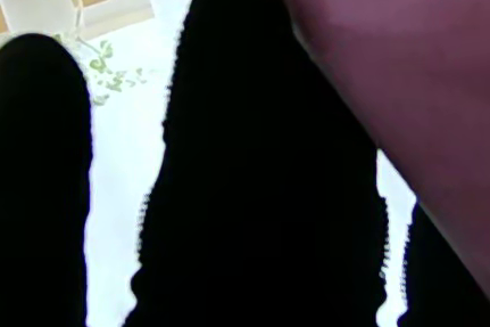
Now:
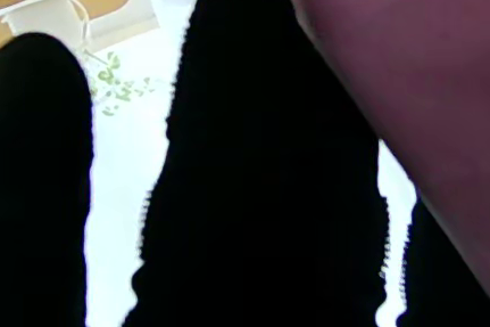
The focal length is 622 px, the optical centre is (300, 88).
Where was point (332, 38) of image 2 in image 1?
moved
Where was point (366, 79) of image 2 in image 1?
moved
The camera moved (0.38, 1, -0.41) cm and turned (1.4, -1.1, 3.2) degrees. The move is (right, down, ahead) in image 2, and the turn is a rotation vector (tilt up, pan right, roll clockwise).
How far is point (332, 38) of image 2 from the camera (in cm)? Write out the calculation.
Same point in image 1: it moved, so can't triangulate
Estimated depth ≈ 9.9 cm
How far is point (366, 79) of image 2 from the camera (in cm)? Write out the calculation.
Same point in image 1: it moved, so can't triangulate
Estimated depth ≈ 9.9 cm
